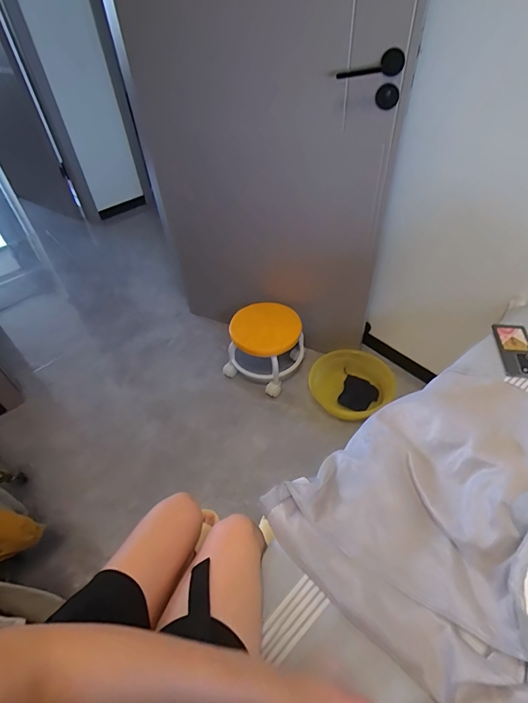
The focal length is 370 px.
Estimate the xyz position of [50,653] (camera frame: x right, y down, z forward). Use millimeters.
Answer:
(-184, 260, 322)

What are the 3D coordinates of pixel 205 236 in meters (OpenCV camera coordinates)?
(-0.268, -0.531, 1.721)

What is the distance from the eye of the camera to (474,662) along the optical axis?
0.463 m

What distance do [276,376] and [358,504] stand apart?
77.3 centimetres

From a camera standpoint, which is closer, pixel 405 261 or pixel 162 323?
pixel 405 261

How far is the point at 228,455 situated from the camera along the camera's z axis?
1.261m

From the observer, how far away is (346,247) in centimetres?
127.4

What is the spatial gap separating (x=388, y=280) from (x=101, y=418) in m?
1.195

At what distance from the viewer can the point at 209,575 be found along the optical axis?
551 mm

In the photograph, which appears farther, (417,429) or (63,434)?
(63,434)

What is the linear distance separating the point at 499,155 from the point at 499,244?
0.260 metres

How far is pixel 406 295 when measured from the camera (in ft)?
4.521

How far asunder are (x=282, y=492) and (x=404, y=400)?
1.107 feet

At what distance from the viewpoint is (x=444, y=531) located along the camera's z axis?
58.0cm

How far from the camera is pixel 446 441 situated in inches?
25.94

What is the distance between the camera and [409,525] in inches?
23.59

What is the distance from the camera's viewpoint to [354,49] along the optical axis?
32.75 inches

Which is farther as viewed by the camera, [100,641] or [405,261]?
[405,261]

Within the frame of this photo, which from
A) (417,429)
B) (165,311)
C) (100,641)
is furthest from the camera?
(165,311)

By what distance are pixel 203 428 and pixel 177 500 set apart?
0.688 m

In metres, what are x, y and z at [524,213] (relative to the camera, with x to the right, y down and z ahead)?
(0.791, -0.419, 1.137)

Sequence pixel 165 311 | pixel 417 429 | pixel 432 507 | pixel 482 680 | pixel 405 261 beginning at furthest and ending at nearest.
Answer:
pixel 165 311, pixel 405 261, pixel 417 429, pixel 432 507, pixel 482 680

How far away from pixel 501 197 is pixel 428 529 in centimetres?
104.8
